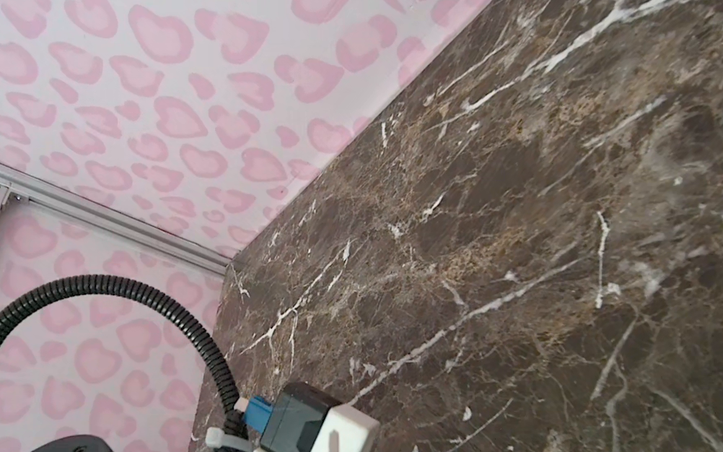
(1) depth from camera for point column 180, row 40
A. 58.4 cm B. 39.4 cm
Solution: A. 58.4 cm
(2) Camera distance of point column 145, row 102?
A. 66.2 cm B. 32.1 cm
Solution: A. 66.2 cm
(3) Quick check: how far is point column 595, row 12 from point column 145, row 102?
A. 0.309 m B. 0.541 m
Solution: B. 0.541 m
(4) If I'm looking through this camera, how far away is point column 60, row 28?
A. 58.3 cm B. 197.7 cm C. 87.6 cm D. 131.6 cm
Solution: A. 58.3 cm
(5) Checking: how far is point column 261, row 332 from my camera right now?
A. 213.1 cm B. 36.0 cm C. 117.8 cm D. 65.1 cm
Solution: D. 65.1 cm
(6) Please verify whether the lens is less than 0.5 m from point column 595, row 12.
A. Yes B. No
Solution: A. Yes
